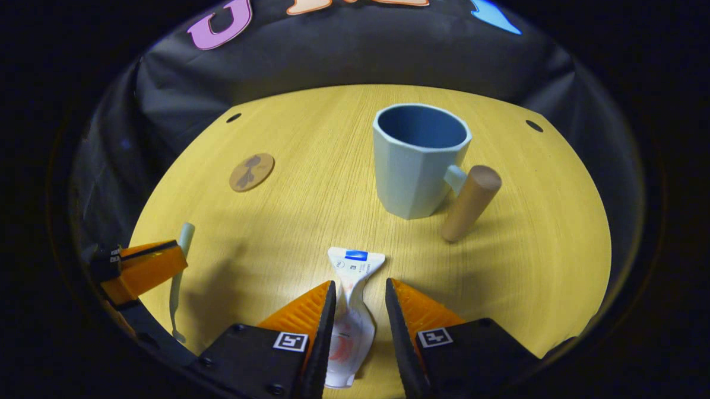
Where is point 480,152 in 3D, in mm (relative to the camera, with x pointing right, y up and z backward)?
(195, 85, -240)

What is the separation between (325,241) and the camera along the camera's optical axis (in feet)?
0.644

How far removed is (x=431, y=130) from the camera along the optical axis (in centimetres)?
16.8

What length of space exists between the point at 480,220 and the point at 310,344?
0.211 m

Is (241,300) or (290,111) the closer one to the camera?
(241,300)

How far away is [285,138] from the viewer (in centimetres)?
31.8

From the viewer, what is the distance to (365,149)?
27.1 cm

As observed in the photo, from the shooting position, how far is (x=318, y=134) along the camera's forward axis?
309 millimetres

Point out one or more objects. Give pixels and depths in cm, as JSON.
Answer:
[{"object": "bare yellow wooden table", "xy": [309, 182], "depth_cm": 24.7}, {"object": "toothpaste tube", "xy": [348, 307], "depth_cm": 14.0}, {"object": "mug", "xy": [419, 159], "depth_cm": 12.4}, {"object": "coaster", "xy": [252, 172], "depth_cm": 27.5}]

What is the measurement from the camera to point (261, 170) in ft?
0.894

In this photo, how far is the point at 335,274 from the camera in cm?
17.4

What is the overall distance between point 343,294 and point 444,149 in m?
0.159

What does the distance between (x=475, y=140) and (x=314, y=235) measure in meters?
0.298

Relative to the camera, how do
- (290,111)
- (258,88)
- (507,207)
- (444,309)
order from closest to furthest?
(444,309)
(507,207)
(290,111)
(258,88)

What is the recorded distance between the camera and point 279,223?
0.217 metres

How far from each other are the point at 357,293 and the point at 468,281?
111 millimetres

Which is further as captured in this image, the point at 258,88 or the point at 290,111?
the point at 258,88

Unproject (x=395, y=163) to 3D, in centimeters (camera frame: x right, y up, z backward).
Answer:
(3.0, 3.1, -14.0)
